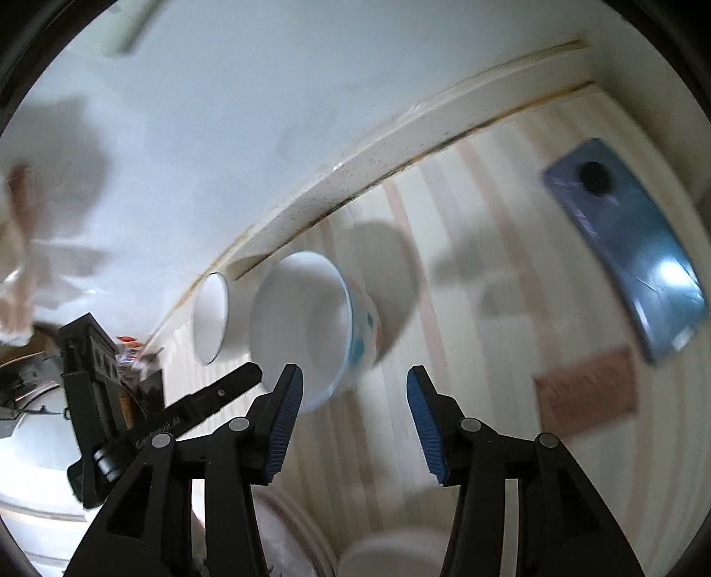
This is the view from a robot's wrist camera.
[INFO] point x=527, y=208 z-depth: 15.9 cm.
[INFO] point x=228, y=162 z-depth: 20.4 cm.
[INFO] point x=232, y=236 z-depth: 31.0 cm.
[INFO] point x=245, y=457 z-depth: 6.4 cm.
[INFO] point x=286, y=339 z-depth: 24.5 cm.
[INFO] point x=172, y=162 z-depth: 18.0 cm.
